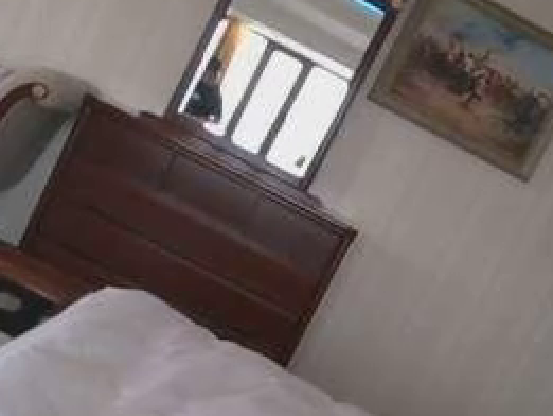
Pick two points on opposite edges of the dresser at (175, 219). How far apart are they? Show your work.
Physical size ≈ 115.1 cm
Edges: (58, 164), (325, 290)
Size in pixels = √((325 − 58)² + (290 − 164)²) = 295 px
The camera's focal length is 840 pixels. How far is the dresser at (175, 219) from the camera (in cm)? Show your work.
Depth = focal length × physical size / size in pixels = 840 × 115.1 / 295 = 327.7 cm
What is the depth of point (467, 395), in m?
3.866
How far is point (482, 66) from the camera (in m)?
3.631
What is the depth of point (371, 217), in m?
3.734
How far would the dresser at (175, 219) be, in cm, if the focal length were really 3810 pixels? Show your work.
Depth = focal length × physical size / size in pixels = 3810 × 115.1 / 295 = 1486.5 cm
